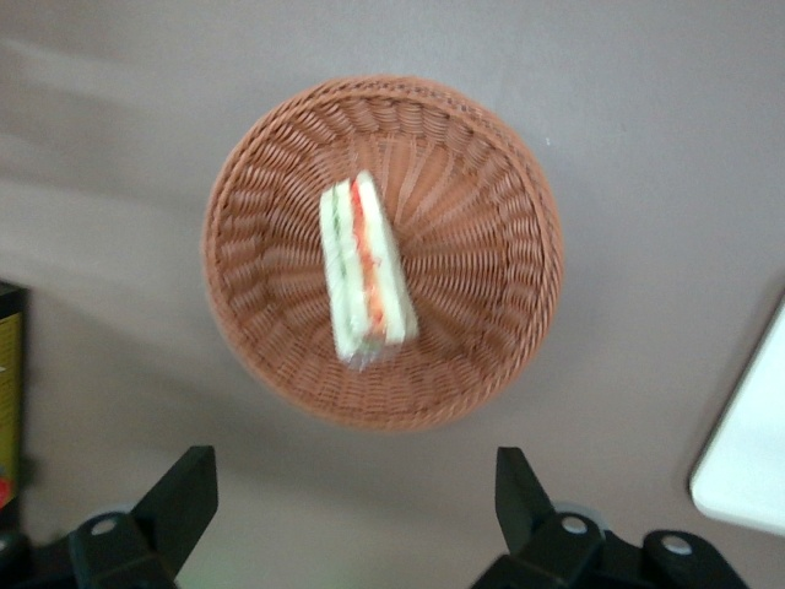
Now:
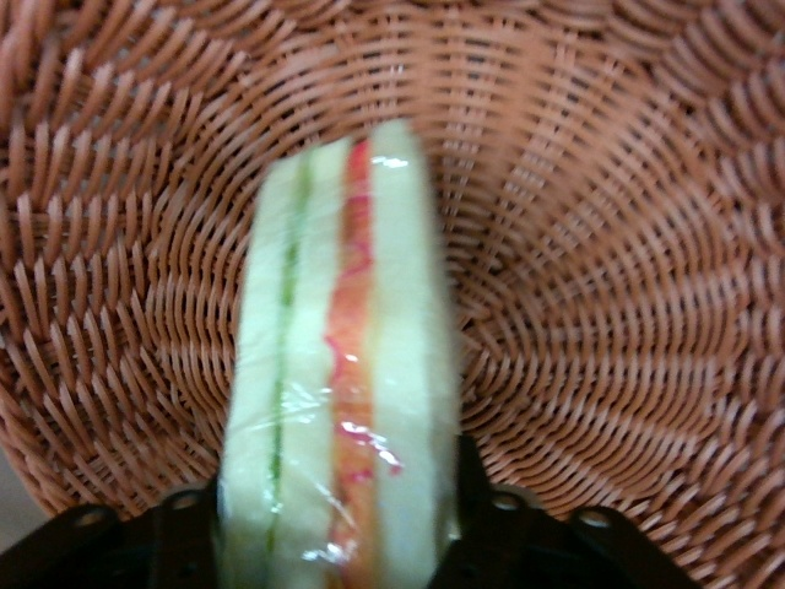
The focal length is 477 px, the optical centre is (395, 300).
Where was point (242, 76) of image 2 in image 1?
[298, 165]
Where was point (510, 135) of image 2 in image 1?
[399, 174]
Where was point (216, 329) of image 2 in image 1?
[293, 268]
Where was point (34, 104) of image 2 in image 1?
[237, 185]
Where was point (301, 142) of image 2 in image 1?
[323, 186]
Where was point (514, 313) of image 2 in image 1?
[415, 242]
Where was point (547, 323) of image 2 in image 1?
[428, 245]
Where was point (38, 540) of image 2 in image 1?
on the gripper
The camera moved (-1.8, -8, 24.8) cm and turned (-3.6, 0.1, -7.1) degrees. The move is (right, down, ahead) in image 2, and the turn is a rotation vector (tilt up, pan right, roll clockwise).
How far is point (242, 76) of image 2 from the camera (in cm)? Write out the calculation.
Same point in image 1: (298, 165)
Lens distortion: small
Corrected for the turn = (298, 165) rotated by (3.6, -0.1, 7.1) degrees = (315, 121)
Disparity in x = 315 - 242 = 73 px
Pixels from centre = 315 - 395 = -80 px
Depth = (focal length × move right - pixels from centre × move ahead) / disparity = (477 × (-1.8) - (-80) × 24.8) / 73 = (-858.6 - (-1984)) / 73 = 1125.4 / 73 = 15.4 cm
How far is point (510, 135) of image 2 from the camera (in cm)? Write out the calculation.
Same point in image 1: (399, 174)
Lens distortion: small
Corrected for the turn = (399, 174) rotated by (3.6, -0.1, 7.1) degrees = (416, 143)
Disparity in x = 416 - 510 = -94 px
Pixels from centre = 416 - 395 = 21 px
Depth = (focal length × move right - pixels from centre × move ahead) / disparity = (477 × (-1.8) - 21 × 24.8) / (-94) = (-858.6 - 520.8) / (-94) = -1379.4 / (-94) = 14.7 cm
